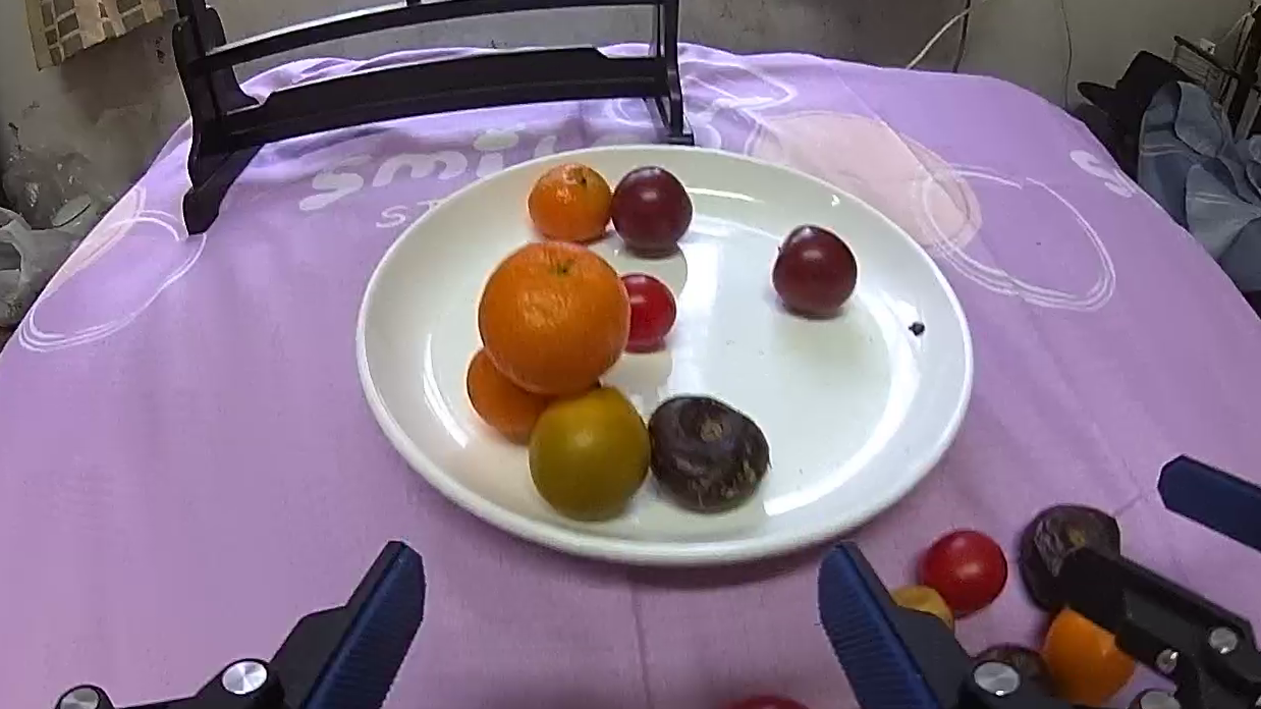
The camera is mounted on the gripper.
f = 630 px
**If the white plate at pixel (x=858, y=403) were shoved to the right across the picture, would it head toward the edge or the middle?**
The edge

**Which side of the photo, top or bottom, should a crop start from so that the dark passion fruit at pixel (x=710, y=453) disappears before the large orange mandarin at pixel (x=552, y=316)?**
Bottom

